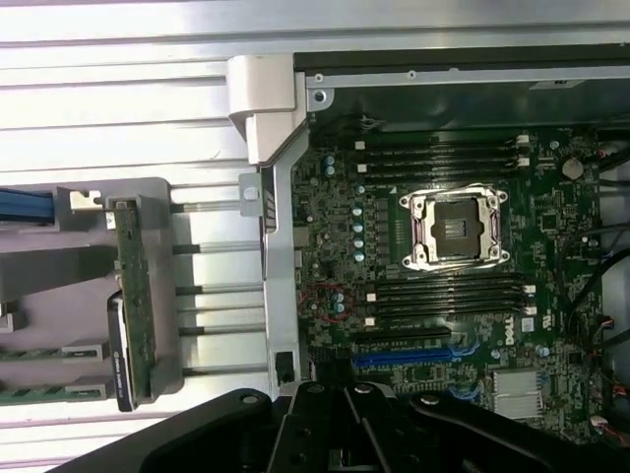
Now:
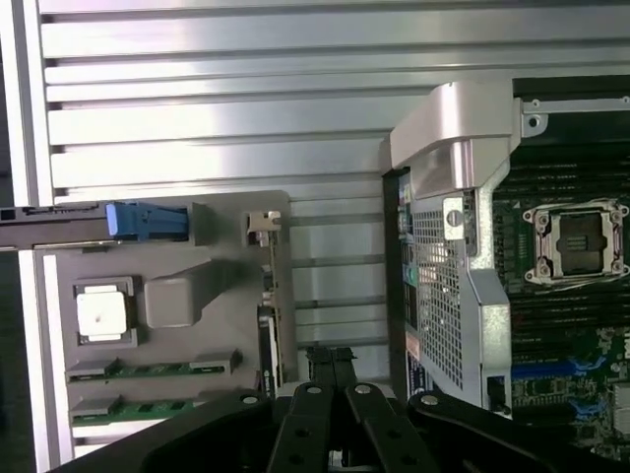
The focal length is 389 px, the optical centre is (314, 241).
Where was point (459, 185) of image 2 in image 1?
[251, 161]
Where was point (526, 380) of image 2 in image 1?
[405, 367]
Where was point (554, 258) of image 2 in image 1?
[429, 244]
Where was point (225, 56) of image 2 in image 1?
[105, 44]
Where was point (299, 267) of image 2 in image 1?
[181, 253]
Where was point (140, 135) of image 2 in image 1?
[20, 122]
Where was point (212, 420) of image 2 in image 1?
on the gripper
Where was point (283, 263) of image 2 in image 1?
[156, 248]
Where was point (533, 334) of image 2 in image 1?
[411, 320]
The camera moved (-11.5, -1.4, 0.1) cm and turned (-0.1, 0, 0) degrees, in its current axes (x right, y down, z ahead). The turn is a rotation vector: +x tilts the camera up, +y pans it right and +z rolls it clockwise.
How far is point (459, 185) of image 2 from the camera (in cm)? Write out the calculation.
In image 1: (251, 161)
Lens distortion: small
With the camera's turn undone = (251, 161) rotated by (0.1, 0, 0) degrees = (251, 160)
Shift in x = 251 − 459 = -208 px
Pixels from centre = 251 − 314 = -63 px
Depth = (focal length × move right − pixels from centre × move ahead) / shift = (389 × (-11.5) − (-63) × 0.1) / (-208) = (-4473.5 − (-6.3)) / (-208) = -4467.2 / (-208) = 21.5 cm
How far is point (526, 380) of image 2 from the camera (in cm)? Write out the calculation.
In image 1: (405, 367)
Lens distortion: small
With the camera's turn undone = (405, 367) rotated by (0.1, 0, 0) degrees = (405, 366)
Shift in x = 405 − 526 = -121 px
Pixels from centre = 405 − 314 = 91 px
Depth = (focal length × move right − pixels from centre × move ahead) / shift = (389 × (-11.5) − 91 × 0.1) / (-121) = (-4473.5 − 9.1) / (-121) = -4482.6 / (-121) = 37.0 cm
